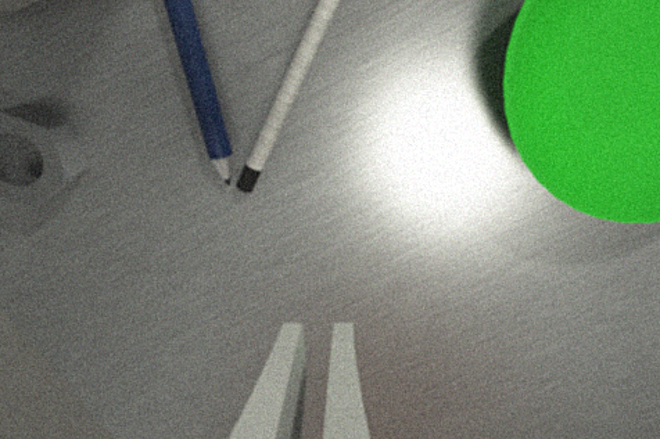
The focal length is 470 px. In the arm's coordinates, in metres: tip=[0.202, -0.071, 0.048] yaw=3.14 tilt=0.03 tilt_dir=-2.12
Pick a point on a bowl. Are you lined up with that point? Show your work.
Bowl: at (617, 71)
Spot straight below the gripper: (331, 195)
Offset right in the picture ≈ 0.133 m
Offset up in the picture ≈ 0.058 m
Picture right, in the arm's axes = (cos(yaw), sin(yaw)) = (cos(3.14), sin(3.14)) = (-1.000, 0.002)
Picture up, in the arm's axes = (-sin(yaw), cos(yaw)) = (-0.002, -1.000)
Move = offset right × picture right + offset up × picture up = 0.133 × (-1.000, 0.002) + 0.058 × (-0.002, -1.000) = (-0.133, -0.058) m
Target = tip + move = (0.202, -0.071) + (-0.133, -0.058) = (0.069, -0.129) m
Distance to move = √((-0.133)² + (-0.058)²) = 0.145 m
Lined up (within 0.02 m)? 0.145 ≥ 0.02, so no
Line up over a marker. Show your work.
Marker: at (190, 47)
Spot straight below the gripper: (331, 195)
Offset right in the picture ≈ -0.057 m
Offset up in the picture ≈ 0.073 m
Picture right, in the arm's axes = (cos(yaw), sin(yaw)) = (cos(3.14), sin(3.14)) = (-1.000, 0.002)
Picture up, in the arm's axes = (-sin(yaw), cos(yaw)) = (-0.002, -1.000)
Move = offset right × picture right + offset up × picture up = -0.057 × (-1.000, 0.002) + 0.073 × (-0.002, -1.000) = (0.057, -0.073) m
Target = tip + move = (0.202, -0.071) + (0.057, -0.073) = (0.259, -0.144) m
Distance to move = √(0.057² + (-0.073)²) = 0.093 m
Lined up before moving (within 0.02 m)? 0.093 ≥ 0.02, so no
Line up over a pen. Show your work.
Pen: at (300, 63)
Spot straight below the gripper: (331, 195)
Offset right in the picture ≈ -0.011 m
Offset up in the picture ≈ 0.065 m
Picture right, in the arm's axes = (cos(yaw), sin(yaw)) = (cos(3.14), sin(3.14)) = (-1.000, 0.002)
Picture up, in the arm's axes = (-sin(yaw), cos(yaw)) = (-0.002, -1.000)
Move = offset right × picture right + offset up × picture up = -0.011 × (-1.000, 0.002) + 0.065 × (-0.002, -1.000) = (0.011, -0.065) m
Target = tip + move = (0.202, -0.071) + (0.011, -0.065) = (0.213, -0.136) m
Distance to move = √(0.011² + (-0.065)²) = 0.066 m
Lined up before moving (within 0.02 m)? 0.066 ≥ 0.02, so no
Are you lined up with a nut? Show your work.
Nut: at (53, 147)
Spot straight below the gripper: (331, 195)
Offset right in the picture ≈ -0.118 m
Offset up in the picture ≈ 0.033 m
Picture right, in the arm's axes = (cos(yaw), sin(yaw)) = (cos(3.14), sin(3.14)) = (-1.000, 0.002)
Picture up, in the arm's axes = (-sin(yaw), cos(yaw)) = (-0.002, -1.000)
Move = offset right × picture right + offset up × picture up = -0.118 × (-1.000, 0.002) + 0.033 × (-0.002, -1.000) = (0.118, -0.033) m
Target = tip + move = (0.202, -0.071) + (0.118, -0.033) = (0.320, -0.104) m
Distance to move = √(0.118² + (-0.033)²) = 0.123 m
Lined up (within 0.02 m)? 0.123 ≥ 0.02, so no
